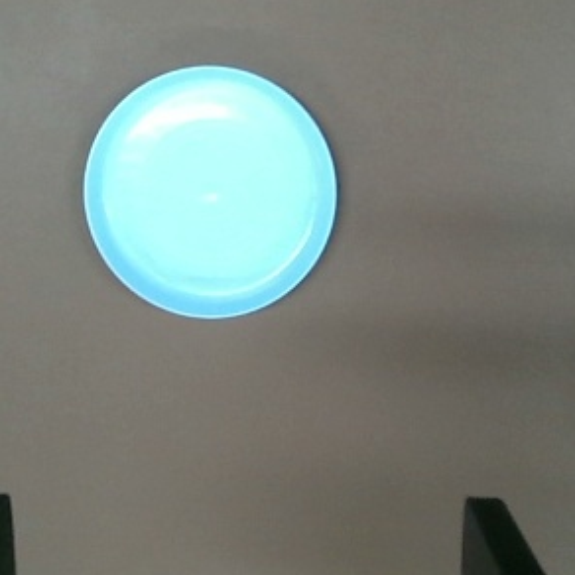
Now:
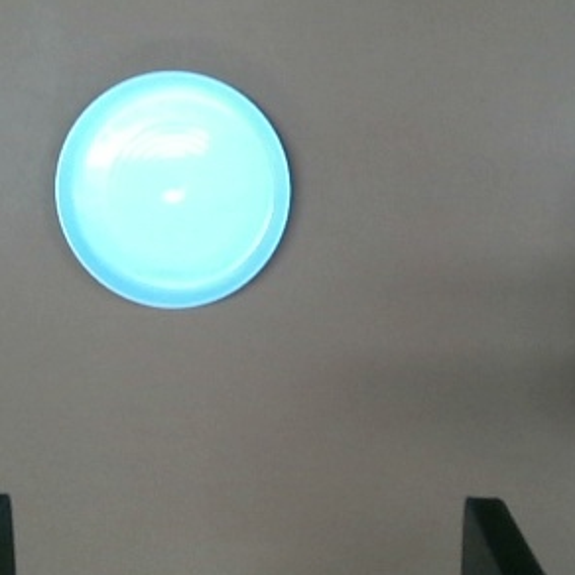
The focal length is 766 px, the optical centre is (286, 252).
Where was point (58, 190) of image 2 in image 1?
[86, 185]
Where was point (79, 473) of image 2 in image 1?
[98, 480]
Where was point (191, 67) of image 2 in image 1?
[236, 63]
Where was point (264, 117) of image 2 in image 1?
[312, 119]
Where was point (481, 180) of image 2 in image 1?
[538, 197]
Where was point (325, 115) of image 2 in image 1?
[376, 119]
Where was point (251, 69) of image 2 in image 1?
[299, 66]
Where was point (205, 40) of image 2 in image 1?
[251, 31]
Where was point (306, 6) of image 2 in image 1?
[362, 0]
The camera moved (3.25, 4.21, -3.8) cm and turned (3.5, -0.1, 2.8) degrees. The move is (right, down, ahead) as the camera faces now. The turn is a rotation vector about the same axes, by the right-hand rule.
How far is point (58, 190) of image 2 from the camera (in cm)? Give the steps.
Match in image 1: (86, 185)
Lens distortion: small
Without the rotation = (86, 185) rotated by (-3.5, 0.1, -2.8) degrees = (86, 242)
Disparity in y = 242 - 190 = 52 px
Pixels from centre = 242 - 252 = -10 px
Depth = (focal length * move down - pixels from centre * move ahead) / disparity = (766 * 4.21 - (-10) * (-3.8)) / 52 = (3224.86 - 38) / 52 = 3186.86 / 52 = 61.3 cm
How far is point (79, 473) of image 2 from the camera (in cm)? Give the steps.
Match in image 1: (98, 480)
Lens distortion: small
Without the rotation = (98, 480) rotated by (-3.5, 0.1, -2.8) degrees = (108, 541)
Disparity in y = 541 - 473 = 68 px
Pixels from centre = 541 - 252 = 289 px
Depth = (focal length * move down - pixels from centre * move ahead) / disparity = (766 * 4.21 - 289 * (-3.8)) / 68 = (3224.86 - (-1098.2)) / 68 = 4323.06 / 68 = 63.6 cm
